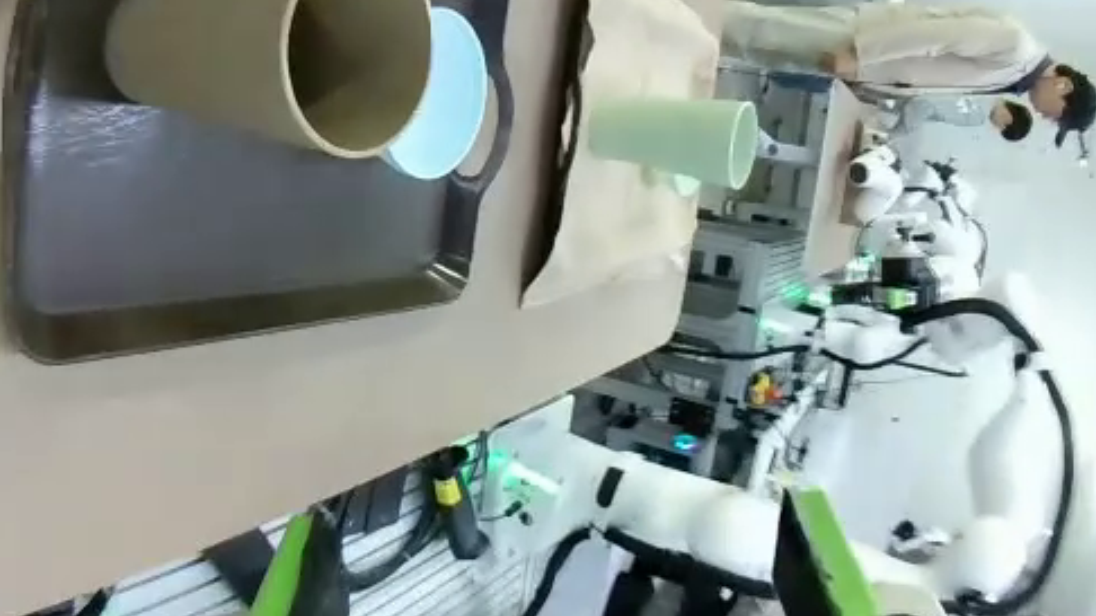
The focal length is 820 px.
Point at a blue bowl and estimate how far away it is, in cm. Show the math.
Location: (438, 141)
Opposite edges: (419, 179), (470, 24)
Span in the image = sqrt((470 - 419)^2 + (179 - 24)^2) = 163 px
Physical span: about 11.5 cm
Distance = focal length * physical span / span in the image = 820 * 11.5 / 163 = 57.9 cm
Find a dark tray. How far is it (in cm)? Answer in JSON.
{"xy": [163, 226], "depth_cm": 43.3}
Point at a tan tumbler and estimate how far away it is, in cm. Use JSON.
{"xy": [278, 30], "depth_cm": 27.7}
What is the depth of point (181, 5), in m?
0.326
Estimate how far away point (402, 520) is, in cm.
94.9
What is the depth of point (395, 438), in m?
0.667
